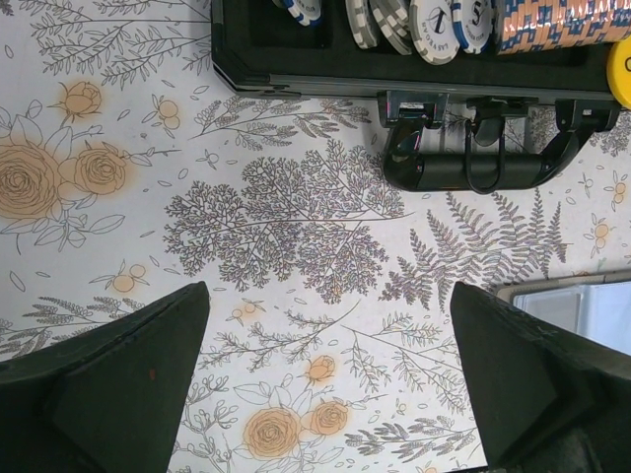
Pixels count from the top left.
Question: Left of the end effector or right of it, where's the floral cloth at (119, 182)?
Answer: Horizontally, the floral cloth is offset from the gripper to the left.

Question: Moving forward 20 centimetres along where it's aimed, does the hand stay short of the floral cloth? (Y/N)
Answer: N

